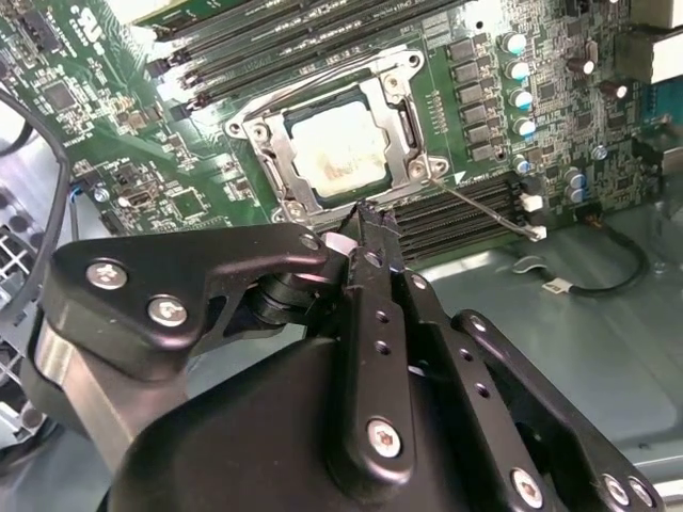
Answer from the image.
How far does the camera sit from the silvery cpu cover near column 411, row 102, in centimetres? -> 20.3
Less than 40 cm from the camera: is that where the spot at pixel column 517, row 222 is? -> Yes.
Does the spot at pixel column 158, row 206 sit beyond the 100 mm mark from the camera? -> Yes.
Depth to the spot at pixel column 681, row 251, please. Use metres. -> 0.190
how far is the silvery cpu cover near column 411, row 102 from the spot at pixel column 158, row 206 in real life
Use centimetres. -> 14.9
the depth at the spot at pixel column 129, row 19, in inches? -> 7.4
